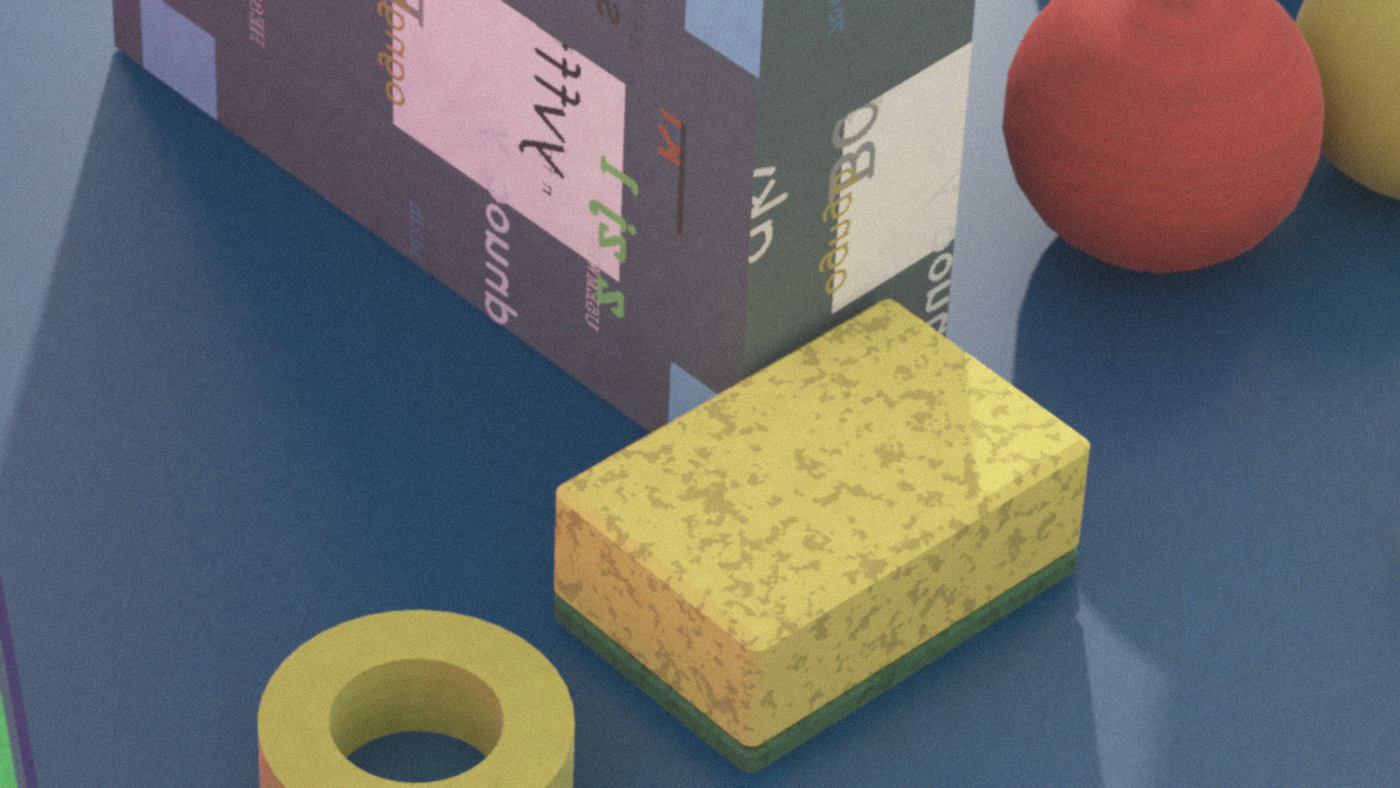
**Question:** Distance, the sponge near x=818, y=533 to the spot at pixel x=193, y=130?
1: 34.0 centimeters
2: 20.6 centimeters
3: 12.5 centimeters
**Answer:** 2: 20.6 centimeters

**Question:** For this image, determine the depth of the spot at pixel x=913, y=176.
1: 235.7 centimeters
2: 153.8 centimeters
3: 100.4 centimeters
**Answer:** 3: 100.4 centimeters

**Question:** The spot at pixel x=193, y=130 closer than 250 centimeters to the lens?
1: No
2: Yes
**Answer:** 2: Yes

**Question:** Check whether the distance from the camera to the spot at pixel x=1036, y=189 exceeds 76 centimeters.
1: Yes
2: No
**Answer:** 1: Yes

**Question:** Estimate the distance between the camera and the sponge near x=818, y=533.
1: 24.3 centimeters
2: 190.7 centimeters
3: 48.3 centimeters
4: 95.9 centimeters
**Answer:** 4: 95.9 centimeters

